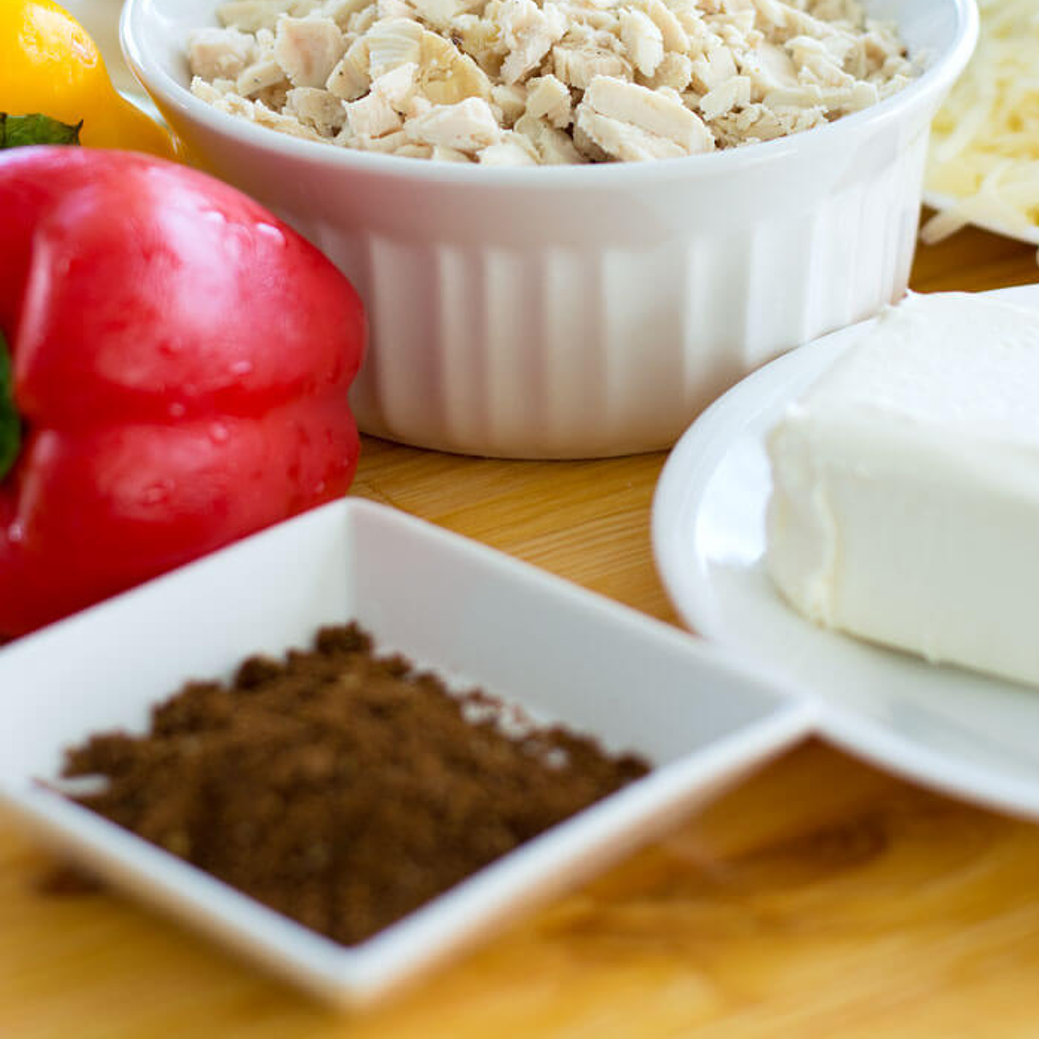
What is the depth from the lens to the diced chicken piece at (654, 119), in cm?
87.2
